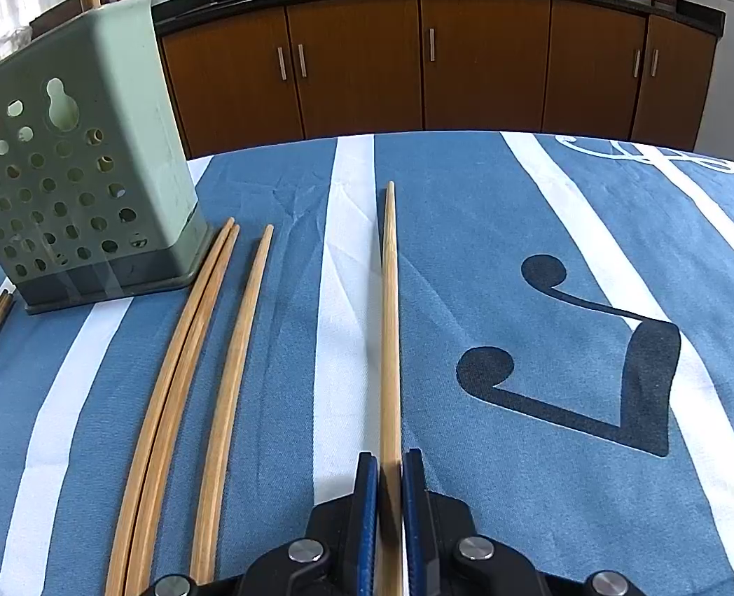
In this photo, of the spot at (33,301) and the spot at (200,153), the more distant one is the spot at (200,153).
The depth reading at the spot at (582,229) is twenty-two centimetres.
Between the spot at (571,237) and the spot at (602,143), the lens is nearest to the spot at (571,237).
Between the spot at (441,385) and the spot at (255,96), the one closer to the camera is the spot at (441,385).
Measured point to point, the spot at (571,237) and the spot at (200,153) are one hundred thirty-four centimetres apart.
